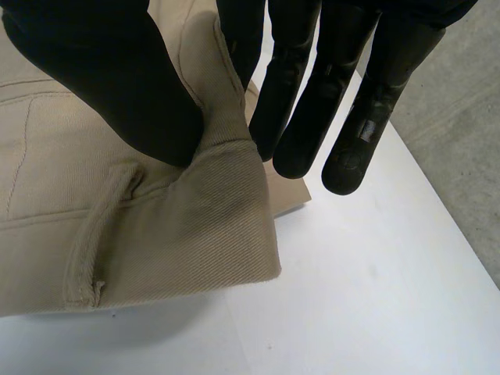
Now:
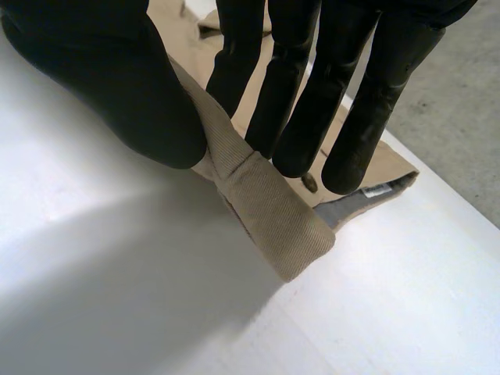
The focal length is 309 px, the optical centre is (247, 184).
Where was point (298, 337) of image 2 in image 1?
out of view
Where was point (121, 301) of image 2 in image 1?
out of view
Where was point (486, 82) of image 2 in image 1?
out of view
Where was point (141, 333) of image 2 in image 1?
out of view
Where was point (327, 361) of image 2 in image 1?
out of view
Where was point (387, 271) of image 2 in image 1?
out of view
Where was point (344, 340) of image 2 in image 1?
out of view
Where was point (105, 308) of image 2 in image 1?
out of view
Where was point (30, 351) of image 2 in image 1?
out of view
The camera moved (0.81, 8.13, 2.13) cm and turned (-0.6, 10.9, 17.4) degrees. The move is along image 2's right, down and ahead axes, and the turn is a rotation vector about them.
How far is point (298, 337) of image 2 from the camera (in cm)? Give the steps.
Same point in image 1: out of view, so can't triangulate
Depth by eye ≈ 17.0 cm
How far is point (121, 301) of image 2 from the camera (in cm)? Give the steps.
Same point in image 1: out of view, so can't triangulate
Depth by eye ≈ 13.4 cm
